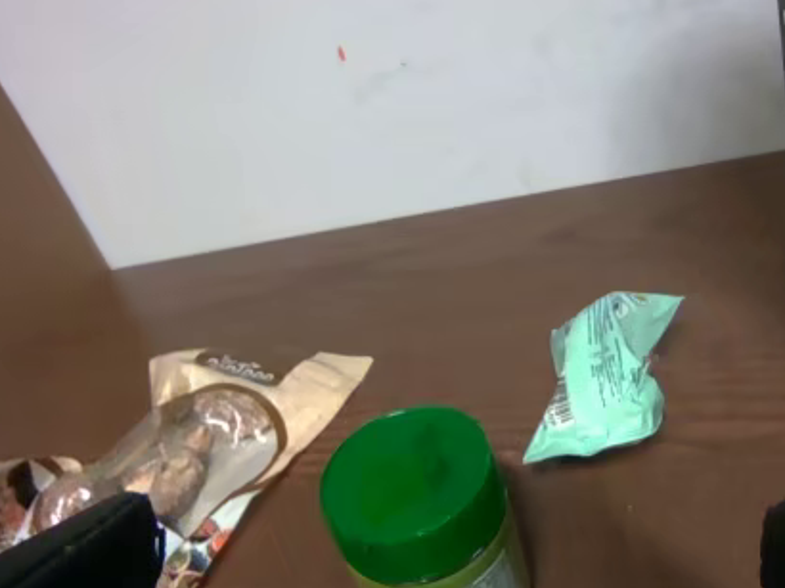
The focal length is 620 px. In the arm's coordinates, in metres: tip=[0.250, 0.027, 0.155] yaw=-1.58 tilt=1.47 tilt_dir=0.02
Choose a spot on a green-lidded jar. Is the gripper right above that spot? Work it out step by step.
Green-lidded jar: at (418, 512)
Spot straight below the gripper: below the image
Offset right in the image ≈ -0.034 m
Offset up in the image ≈ 0.080 m
Image right, in the arm's axes = (cos(yaw), sin(yaw)) = (cos(-1.58), sin(-1.58)) = (-0.009, -1.000)
Image up, in the arm's axes = (-sin(yaw), cos(yaw)) = (1.000, -0.009)
Move = offset right × image right + offset up × image up = -0.034 × (-0.009, -1.000) + 0.080 × (1.000, -0.009) = (0.080, 0.033) m
Goal = tip + move = (0.250, 0.027) + (0.080, 0.033) = (0.330, 0.060) m
Length of the move = √(0.080² + 0.033²) = 0.087 m
Lined up (within 0.02 m)? 0.087 ≥ 0.02, so no
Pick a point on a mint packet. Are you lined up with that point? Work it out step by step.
Mint packet: at (604, 410)
Spot straight below the gripper: below the image
Offset right in the image ≈ 0.040 m
Offset up in the image ≈ 0.160 m
Image right, in the arm's axes = (cos(yaw), sin(yaw)) = (cos(-1.58), sin(-1.58)) = (-0.009, -1.000)
Image up, in the arm's axes = (-sin(yaw), cos(yaw)) = (1.000, -0.009)
Move = offset right × image right + offset up × image up = 0.040 × (-0.009, -1.000) + 0.160 × (1.000, -0.009) = (0.160, -0.041) m
Goal = tip + move = (0.250, 0.027) + (0.160, -0.041) = (0.410, -0.014) m
Length of the move = √(0.160² + (-0.041)²) = 0.165 m
Lined up (within 0.02 m)? 0.165 ≥ 0.02, so no
